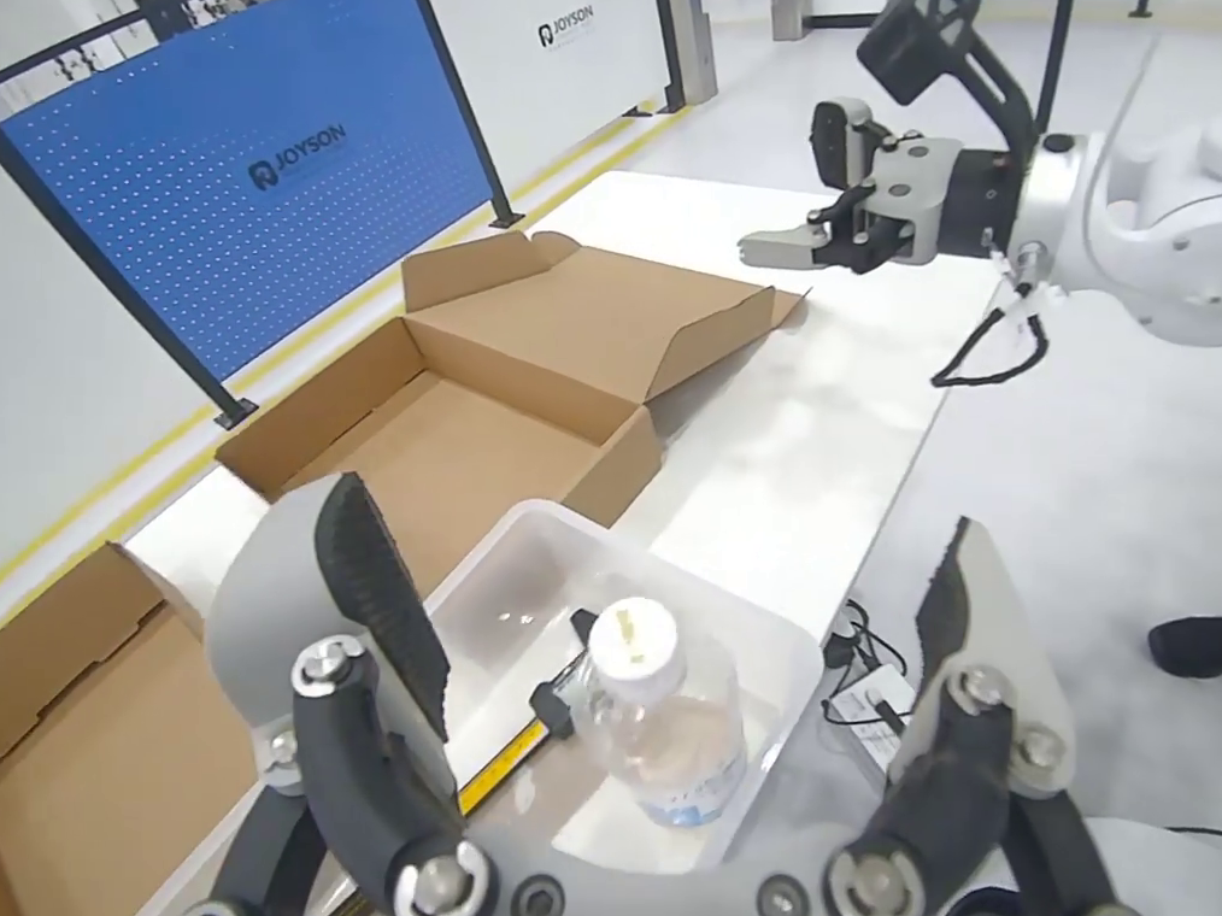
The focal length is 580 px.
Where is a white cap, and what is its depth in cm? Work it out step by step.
Position in the image: (633, 640)
Endpoints: (620, 600), (652, 703)
Apparent size = √((652 - 620)² + (703 - 600)²) = 108 px
Real size ≈ 3.5 cm
Depth = focal length · real size / apparent size = 580 · 3.5 / 108 = 18.8 cm
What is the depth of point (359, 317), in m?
2.379
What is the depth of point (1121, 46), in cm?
293.9
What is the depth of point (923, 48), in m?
0.238
